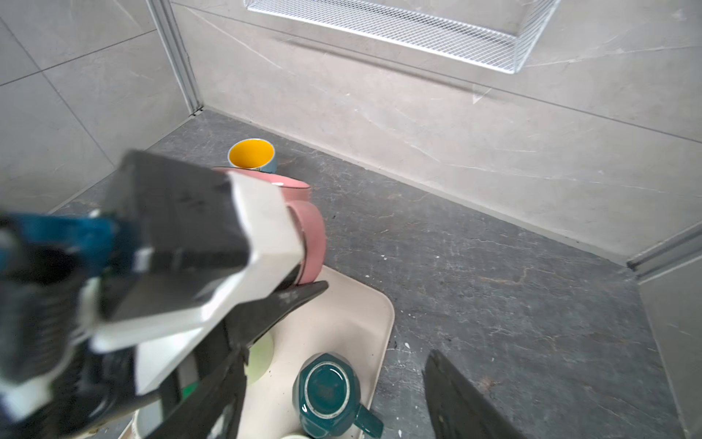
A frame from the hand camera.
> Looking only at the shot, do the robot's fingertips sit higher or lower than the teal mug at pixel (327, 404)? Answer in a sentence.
In the shot, the robot's fingertips appear higher than the teal mug at pixel (327, 404).
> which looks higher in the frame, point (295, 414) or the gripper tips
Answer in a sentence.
In the frame, the gripper tips appear higher than point (295, 414).
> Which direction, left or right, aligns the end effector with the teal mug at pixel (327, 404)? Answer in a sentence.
Aligning the TCP with the teal mug at pixel (327, 404) requires a shift to the left.
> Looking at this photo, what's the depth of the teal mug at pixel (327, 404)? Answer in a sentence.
Measured from the camera, the teal mug at pixel (327, 404) is 246 millimetres away.
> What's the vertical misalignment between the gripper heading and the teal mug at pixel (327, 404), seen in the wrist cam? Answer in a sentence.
The gripper-frame vertical offset from the gripper line to the teal mug at pixel (327, 404) comes out to 176 millimetres down.
